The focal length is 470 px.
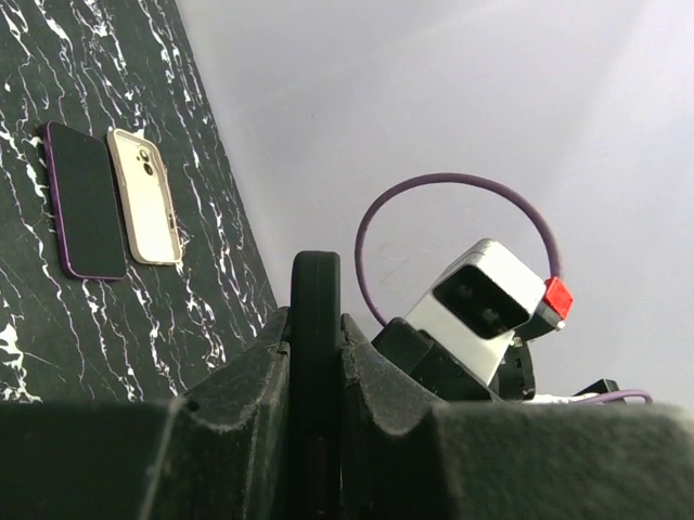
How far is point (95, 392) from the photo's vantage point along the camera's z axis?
37.6cm

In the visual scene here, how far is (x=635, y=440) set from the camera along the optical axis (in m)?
0.03

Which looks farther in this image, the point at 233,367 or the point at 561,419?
the point at 233,367

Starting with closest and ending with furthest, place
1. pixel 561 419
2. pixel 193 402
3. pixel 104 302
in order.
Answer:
pixel 561 419, pixel 193 402, pixel 104 302

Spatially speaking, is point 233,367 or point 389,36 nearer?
point 233,367

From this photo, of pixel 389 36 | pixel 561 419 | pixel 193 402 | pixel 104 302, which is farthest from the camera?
pixel 389 36

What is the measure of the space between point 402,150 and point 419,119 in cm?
5.3

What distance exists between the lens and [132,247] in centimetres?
47.0

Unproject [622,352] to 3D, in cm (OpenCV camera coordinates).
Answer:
(42.4, 14.3, 73.8)

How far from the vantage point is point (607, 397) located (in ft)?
1.46

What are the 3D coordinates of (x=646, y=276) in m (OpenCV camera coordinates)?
(0.447, 0.025, 0.718)

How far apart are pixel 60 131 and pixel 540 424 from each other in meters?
0.49

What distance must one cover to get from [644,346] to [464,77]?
49.5 centimetres

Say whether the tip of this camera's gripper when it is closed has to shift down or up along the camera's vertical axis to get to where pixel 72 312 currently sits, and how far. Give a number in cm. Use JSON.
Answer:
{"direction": "down", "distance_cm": 2.5}

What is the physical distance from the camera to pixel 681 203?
2.279ft

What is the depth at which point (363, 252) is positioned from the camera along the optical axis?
79.8 cm

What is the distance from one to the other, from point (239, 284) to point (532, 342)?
470 mm

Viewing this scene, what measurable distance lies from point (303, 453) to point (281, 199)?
0.73m

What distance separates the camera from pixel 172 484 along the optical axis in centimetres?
3.6

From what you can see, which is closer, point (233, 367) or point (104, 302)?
point (233, 367)

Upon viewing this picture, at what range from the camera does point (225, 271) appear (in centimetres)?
65.4

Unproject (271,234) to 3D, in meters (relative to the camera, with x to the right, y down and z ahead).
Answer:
(-0.133, -0.045, 0.818)

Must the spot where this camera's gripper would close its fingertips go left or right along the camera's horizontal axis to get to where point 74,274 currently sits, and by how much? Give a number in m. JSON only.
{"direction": "left", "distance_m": 0.220}

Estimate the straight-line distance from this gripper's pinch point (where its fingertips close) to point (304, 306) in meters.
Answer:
0.04

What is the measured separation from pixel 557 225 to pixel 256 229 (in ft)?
1.59

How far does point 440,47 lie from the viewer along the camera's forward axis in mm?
736

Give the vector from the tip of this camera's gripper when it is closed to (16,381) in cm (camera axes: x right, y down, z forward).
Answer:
(-22.1, 6.6, 16.3)
